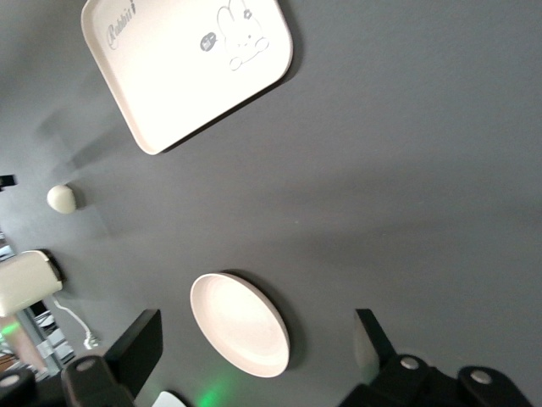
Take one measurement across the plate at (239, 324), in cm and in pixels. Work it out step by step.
Actual size ≈ 20.0 cm
Edge pixels: (196, 279), (286, 368)
Apparent size = √((286 − 196)² + (368 − 279)²) = 127 px
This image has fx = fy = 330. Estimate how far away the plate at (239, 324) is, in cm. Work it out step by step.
Distance = focal length × actual size ÷ apparent size = 330 × 20.0 ÷ 127 = 52.0 cm
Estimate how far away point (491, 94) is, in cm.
25.3
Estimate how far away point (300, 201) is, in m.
0.394
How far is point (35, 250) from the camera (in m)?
1.048
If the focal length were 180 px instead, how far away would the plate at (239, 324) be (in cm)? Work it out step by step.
Distance = focal length × actual size ÷ apparent size = 180 × 20.0 ÷ 127 = 28.3 cm
